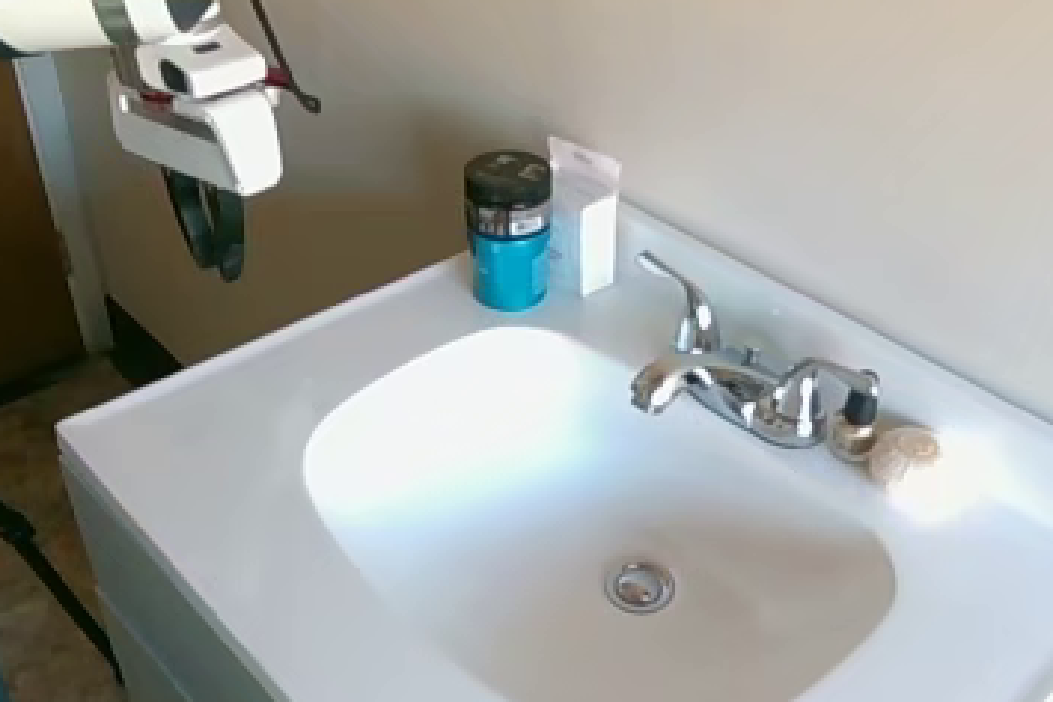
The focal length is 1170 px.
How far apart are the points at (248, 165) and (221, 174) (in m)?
0.030
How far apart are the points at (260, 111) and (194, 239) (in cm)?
16.9
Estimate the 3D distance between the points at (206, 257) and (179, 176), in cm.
7.7
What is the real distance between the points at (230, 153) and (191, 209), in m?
0.138
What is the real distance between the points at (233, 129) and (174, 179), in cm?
14.0
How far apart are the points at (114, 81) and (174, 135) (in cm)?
8.9
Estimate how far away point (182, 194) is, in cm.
98.8
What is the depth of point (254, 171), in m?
0.898
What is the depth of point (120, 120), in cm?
100.0
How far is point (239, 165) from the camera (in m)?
0.889
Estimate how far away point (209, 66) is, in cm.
87.3
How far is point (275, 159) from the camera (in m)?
0.909
